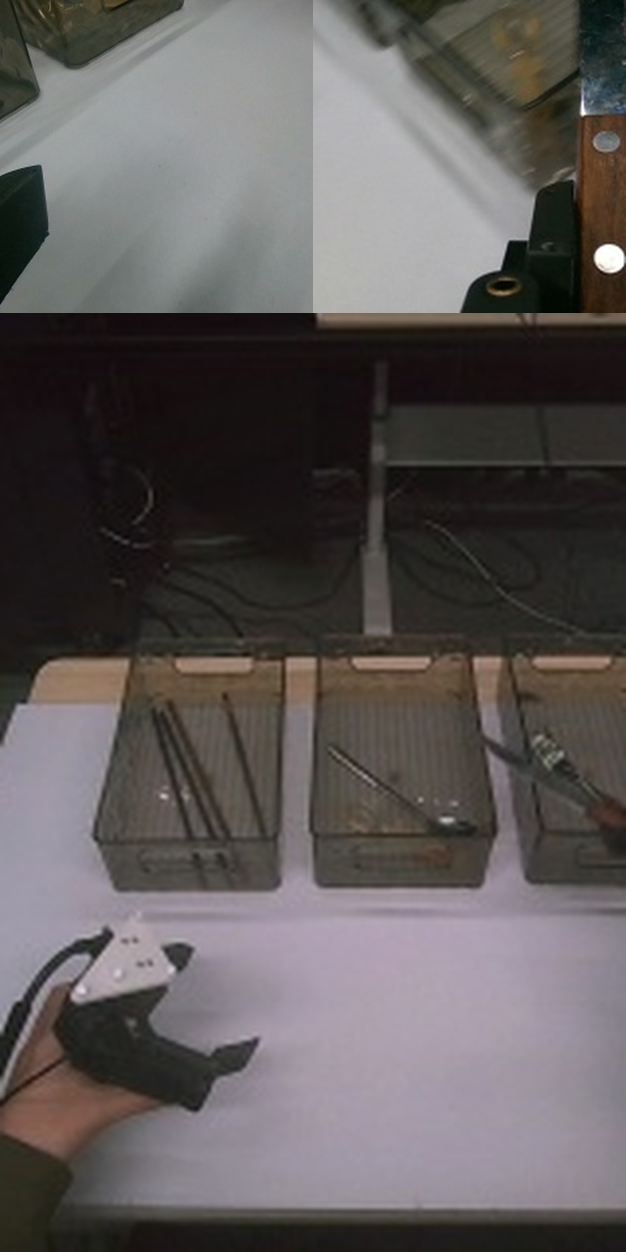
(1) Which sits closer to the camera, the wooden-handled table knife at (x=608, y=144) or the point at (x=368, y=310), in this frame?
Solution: the wooden-handled table knife at (x=608, y=144)
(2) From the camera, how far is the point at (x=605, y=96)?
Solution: 9.4 centimeters
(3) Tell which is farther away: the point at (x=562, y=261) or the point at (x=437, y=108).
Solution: the point at (x=437, y=108)
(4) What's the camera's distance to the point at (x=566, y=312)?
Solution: 6.8 centimeters
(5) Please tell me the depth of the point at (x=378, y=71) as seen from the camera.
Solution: 34.0 centimeters
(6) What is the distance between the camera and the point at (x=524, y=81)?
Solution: 29.9 centimeters
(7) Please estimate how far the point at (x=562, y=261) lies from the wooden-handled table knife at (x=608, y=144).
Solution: 3.1 centimeters
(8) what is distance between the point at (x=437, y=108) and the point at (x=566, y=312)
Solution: 24.6 centimeters
